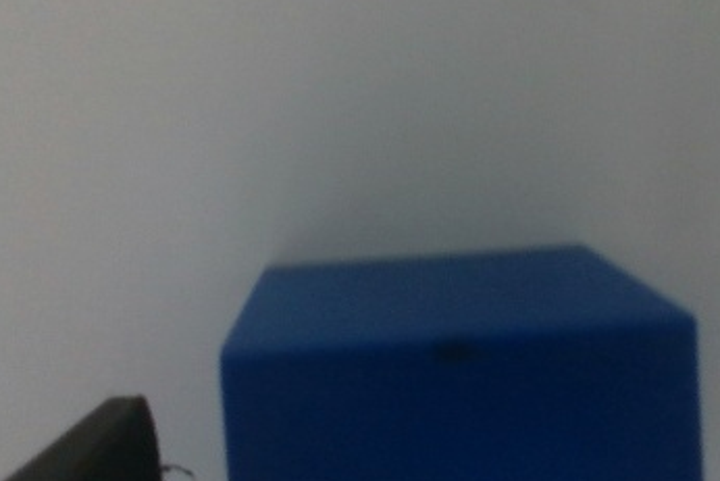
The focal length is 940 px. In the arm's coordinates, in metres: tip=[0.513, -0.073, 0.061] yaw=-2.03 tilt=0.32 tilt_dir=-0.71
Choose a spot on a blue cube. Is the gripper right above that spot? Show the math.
Blue cube: at (463, 421)
Spot straight below the gripper: (464, 449)
Offset right in the image ≈ -0.002 m
Offset up in the image ≈ 0.008 m
Image right, in the arm's axes = (cos(yaw), sin(yaw)) = (cos(-2.03), sin(-2.03)) = (-0.443, -0.896)
Image up, in the arm's axes = (-sin(yaw), cos(yaw)) = (0.896, -0.443)
Move = offset right × image right + offset up × image up = -0.002 × (-0.443, -0.896) + 0.008 × (0.896, -0.443) = (0.008, -0.002) m
New position = tip + move = (0.513, -0.073) + (0.008, -0.002) = (0.521, -0.075) m
Distance to move = √(0.008² + (-0.002)²) = 0.008 m
Lined up (within 0.02 m)? 0.008 < 0.02, so yes
